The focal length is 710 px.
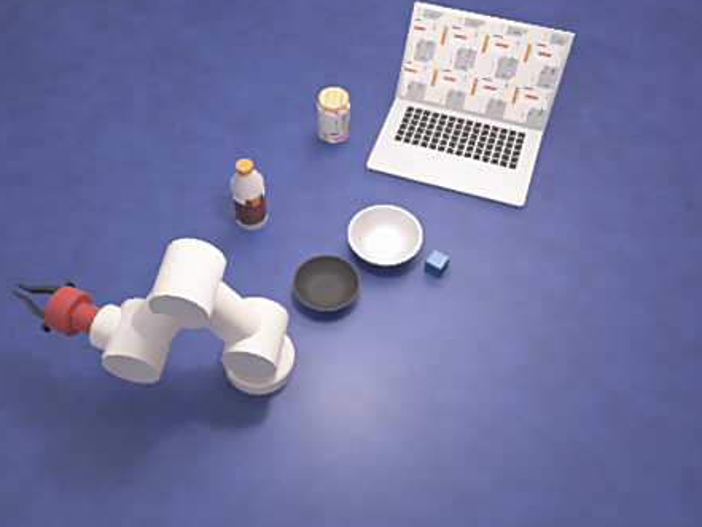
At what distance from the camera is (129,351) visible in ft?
3.429

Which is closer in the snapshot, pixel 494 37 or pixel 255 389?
pixel 255 389

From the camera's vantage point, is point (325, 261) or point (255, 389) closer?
point (255, 389)

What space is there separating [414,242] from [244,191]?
33.8 cm

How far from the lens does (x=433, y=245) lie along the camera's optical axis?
1.403 meters

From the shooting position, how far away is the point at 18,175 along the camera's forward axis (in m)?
1.486

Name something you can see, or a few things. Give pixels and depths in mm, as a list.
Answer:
- jar [333,115]: 1488 mm
- bottle [249,196]: 1334 mm
- bowl [384,234]: 1411 mm

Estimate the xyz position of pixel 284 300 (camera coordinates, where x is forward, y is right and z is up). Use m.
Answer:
(1.322, -0.125, -0.068)

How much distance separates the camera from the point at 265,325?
113.6cm

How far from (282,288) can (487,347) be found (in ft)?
1.279

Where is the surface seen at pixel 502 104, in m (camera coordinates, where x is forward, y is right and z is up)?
(1.572, 0.325, 0.343)

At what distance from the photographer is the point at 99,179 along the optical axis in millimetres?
1485

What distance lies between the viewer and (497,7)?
1.843m

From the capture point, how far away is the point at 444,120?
158.8cm

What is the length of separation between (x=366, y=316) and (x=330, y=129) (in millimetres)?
443

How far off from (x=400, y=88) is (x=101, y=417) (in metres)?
0.949

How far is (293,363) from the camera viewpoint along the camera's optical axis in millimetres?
1223
